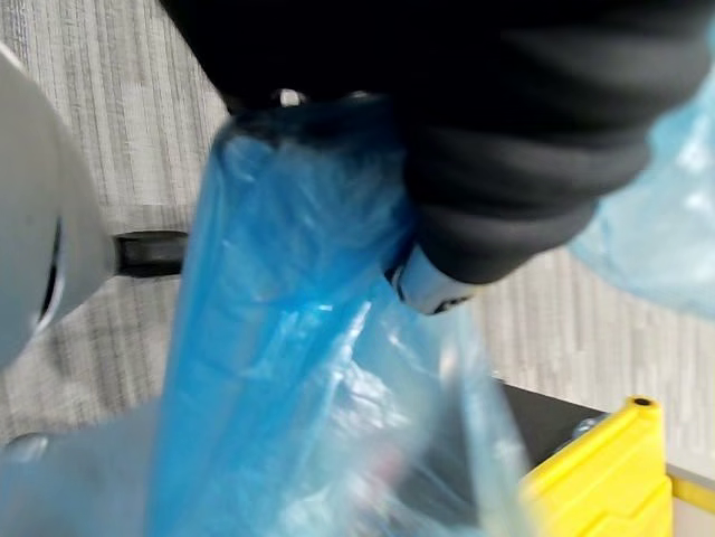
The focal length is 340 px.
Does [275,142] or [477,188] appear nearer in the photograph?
[477,188]

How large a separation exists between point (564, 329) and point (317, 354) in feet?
3.79

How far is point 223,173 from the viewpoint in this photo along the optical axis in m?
0.11

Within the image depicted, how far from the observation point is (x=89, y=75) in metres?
0.51

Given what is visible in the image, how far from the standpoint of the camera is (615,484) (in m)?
0.37

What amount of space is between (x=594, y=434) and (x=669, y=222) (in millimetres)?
419

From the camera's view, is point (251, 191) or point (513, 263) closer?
point (513, 263)

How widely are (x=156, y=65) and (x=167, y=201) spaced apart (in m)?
0.22

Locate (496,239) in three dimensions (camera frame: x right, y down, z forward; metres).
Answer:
(0.024, -0.007, 0.063)

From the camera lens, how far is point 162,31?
21.68 inches

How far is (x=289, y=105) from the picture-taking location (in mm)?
97

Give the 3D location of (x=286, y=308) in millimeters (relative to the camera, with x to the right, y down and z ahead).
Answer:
(-32, 12, 133)

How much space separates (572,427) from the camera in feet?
1.41

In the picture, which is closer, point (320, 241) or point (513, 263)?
point (513, 263)

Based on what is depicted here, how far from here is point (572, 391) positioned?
1.12m

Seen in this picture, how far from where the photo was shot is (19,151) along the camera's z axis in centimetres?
15.0

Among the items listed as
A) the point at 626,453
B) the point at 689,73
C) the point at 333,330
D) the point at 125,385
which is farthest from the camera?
the point at 125,385

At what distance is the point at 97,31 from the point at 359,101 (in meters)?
0.68

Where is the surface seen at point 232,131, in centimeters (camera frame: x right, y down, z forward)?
(-4.1, -4.4, 10.3)

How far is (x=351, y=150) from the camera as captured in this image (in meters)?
0.10

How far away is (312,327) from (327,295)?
0.068ft

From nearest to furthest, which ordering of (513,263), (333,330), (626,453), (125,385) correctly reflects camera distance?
(513,263) < (333,330) < (626,453) < (125,385)

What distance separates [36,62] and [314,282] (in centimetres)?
65.6
